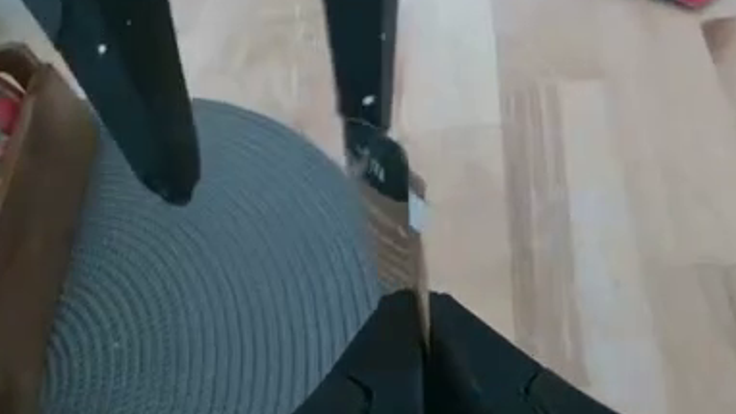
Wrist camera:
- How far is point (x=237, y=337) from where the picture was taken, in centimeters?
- 25.7 centimeters
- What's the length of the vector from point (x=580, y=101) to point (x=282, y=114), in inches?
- 5.9 inches
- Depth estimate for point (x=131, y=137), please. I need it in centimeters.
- 12.4 centimeters
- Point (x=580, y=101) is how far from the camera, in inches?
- 11.3 inches
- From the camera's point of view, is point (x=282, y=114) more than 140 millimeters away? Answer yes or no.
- yes
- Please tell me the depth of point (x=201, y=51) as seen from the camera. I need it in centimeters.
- 38.9 centimeters
